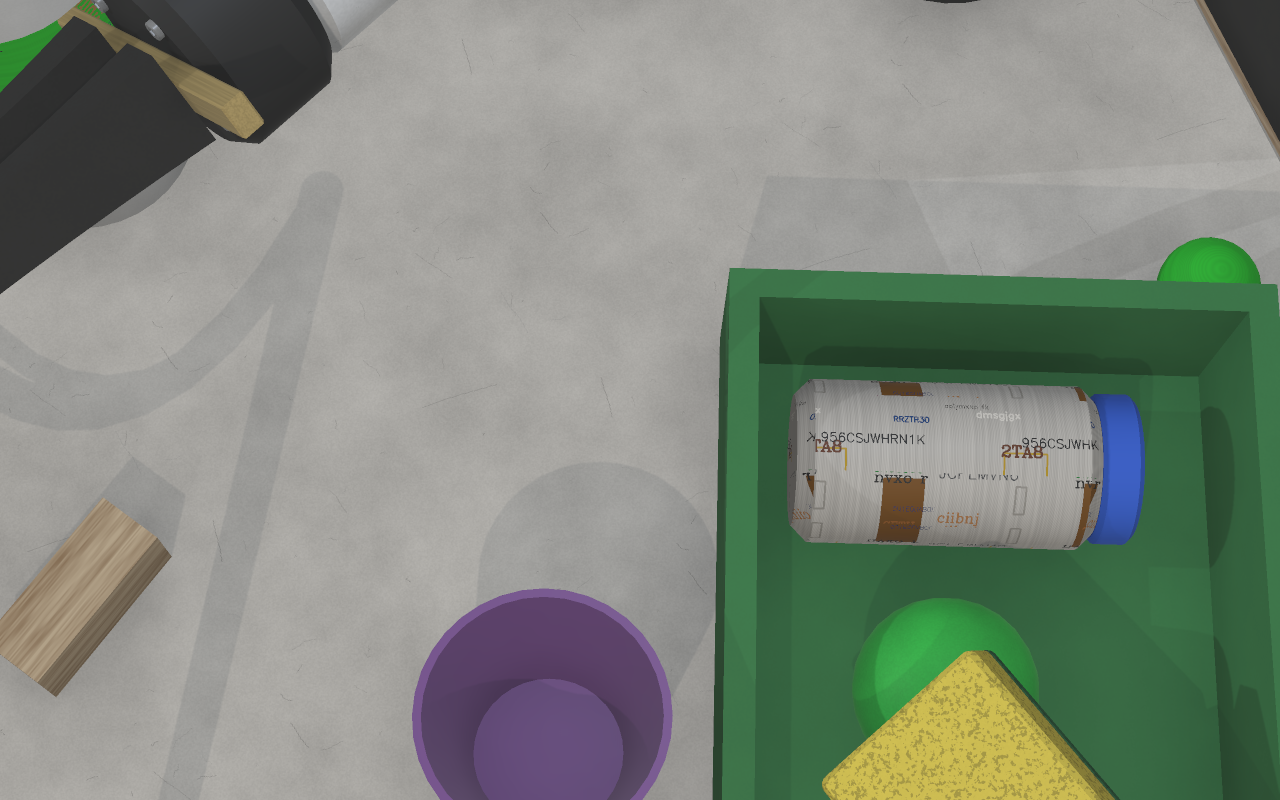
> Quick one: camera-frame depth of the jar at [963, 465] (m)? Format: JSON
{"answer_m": 0.781}
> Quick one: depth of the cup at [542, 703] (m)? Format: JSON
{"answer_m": 0.810}
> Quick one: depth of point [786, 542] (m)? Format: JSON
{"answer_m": 0.833}
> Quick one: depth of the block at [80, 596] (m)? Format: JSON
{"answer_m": 0.796}
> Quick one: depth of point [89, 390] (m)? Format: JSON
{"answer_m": 0.852}
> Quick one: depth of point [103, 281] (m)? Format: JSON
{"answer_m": 0.866}
